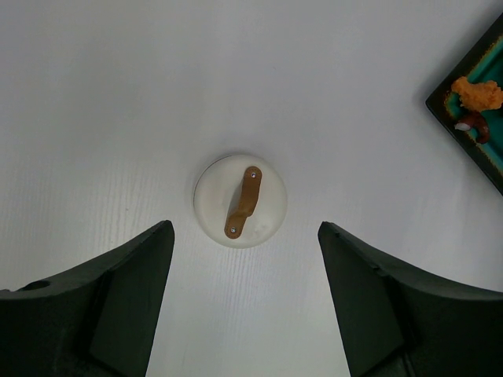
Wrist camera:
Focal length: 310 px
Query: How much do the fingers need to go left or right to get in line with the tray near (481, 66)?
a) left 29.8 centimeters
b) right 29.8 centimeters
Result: b) right 29.8 centimeters
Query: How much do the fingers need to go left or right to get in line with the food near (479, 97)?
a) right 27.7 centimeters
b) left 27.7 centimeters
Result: a) right 27.7 centimeters
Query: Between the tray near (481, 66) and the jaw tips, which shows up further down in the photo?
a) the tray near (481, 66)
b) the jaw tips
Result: b) the jaw tips
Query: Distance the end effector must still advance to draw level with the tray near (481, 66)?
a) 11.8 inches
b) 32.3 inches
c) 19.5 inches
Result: a) 11.8 inches
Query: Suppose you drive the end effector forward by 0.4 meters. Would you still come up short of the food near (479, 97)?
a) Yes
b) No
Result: b) No
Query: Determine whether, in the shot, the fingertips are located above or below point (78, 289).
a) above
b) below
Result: a) above
